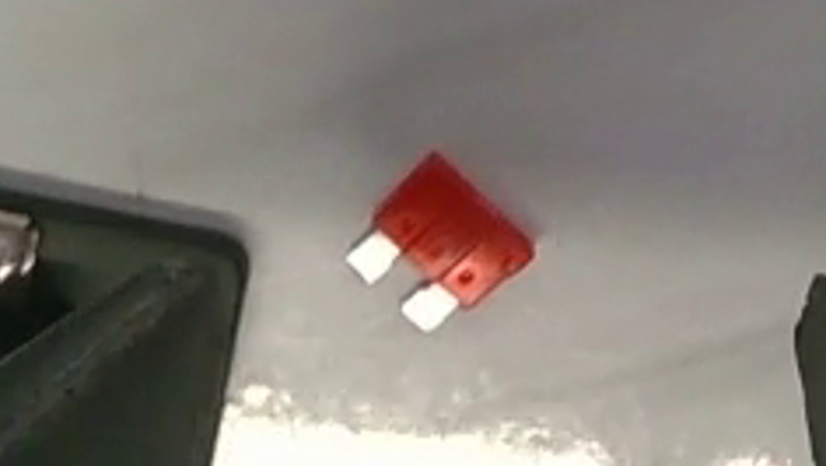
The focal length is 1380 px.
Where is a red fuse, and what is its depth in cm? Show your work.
Location: (439, 225)
Edge pixels: (384, 200), (485, 292)
Span in the image = sqrt((485 - 384)^2 + (292 - 200)^2) = 137 px
True span: about 1.8 cm
Distance from the camera = focal length * true span / span in the image = 1380 * 1.8 / 137 = 18.1 cm
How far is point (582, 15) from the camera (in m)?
0.176
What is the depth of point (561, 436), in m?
0.190
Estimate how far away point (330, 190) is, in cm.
17.9
